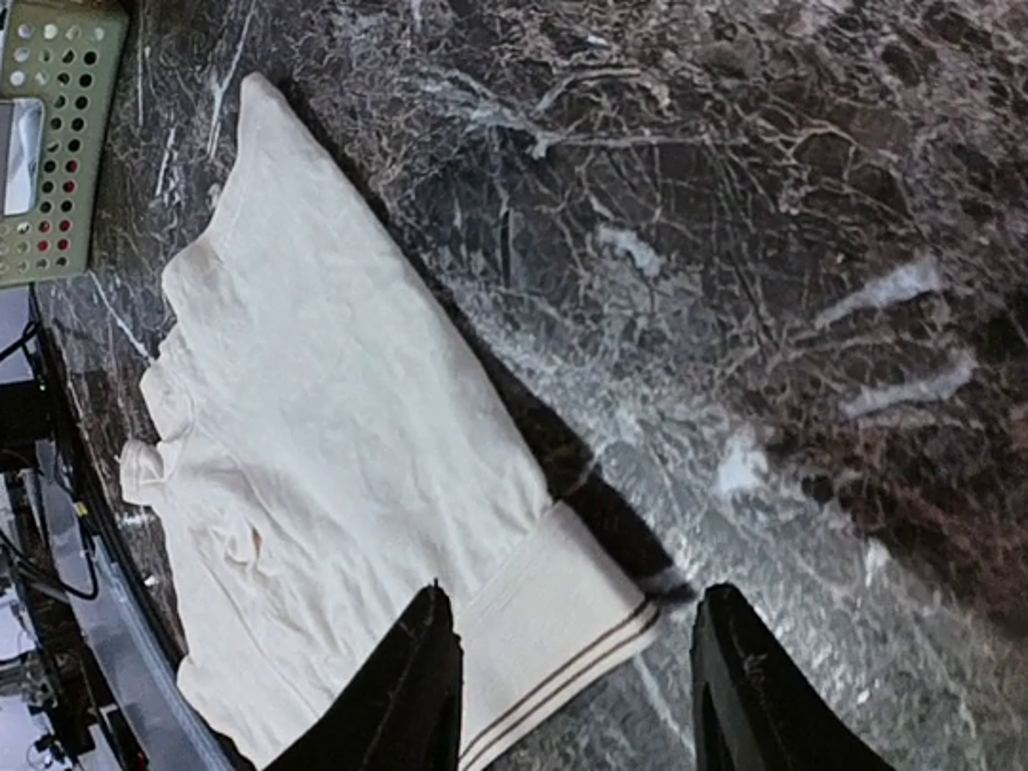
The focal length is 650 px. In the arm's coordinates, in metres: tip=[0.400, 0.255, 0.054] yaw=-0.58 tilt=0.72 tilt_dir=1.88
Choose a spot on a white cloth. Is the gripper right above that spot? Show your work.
White cloth: at (343, 465)
Where the gripper would land: (682, 565)
Offset right in the picture: about -0.110 m
Offset up in the picture: about 0.005 m
Picture right, in the arm's axes = (cos(yaw), sin(yaw)) = (cos(-0.58), sin(-0.58)) = (0.836, -0.548)
Picture up, in the arm's axes = (-sin(yaw), cos(yaw)) = (0.548, 0.836)
Move = offset right * picture right + offset up * picture up = -0.110 * (0.836, -0.548) + 0.005 * (0.548, 0.836) = (-0.089, 0.064) m
Goal = tip + move = (0.400, 0.255) + (-0.089, 0.064) = (0.311, 0.319) m
Length of the move = sqrt((-0.089)^2 + 0.064^2) = 0.110 m
Lined up (within 0.02 m)? 0.110 >= 0.02, so no
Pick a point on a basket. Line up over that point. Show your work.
Basket: at (59, 33)
Where the gripper would land: (682, 565)
Offset right in the picture: about -0.352 m
Offset up in the picture: about 0.216 m
Picture right, in the arm's axes = (cos(yaw), sin(yaw)) = (cos(-0.58), sin(-0.58)) = (0.836, -0.548)
Picture up, in the arm's axes = (-sin(yaw), cos(yaw)) = (0.548, 0.836)
Move = offset right * picture right + offset up * picture up = -0.352 * (0.836, -0.548) + 0.216 * (0.548, 0.836) = (-0.176, 0.373) m
Goal = tip + move = (0.400, 0.255) + (-0.176, 0.373) = (0.224, 0.628) m
Length of the move = sqrt((-0.176)^2 + 0.373^2) = 0.412 m
Lined up to begin with (within 0.02 m)? 0.412 >= 0.02, so no
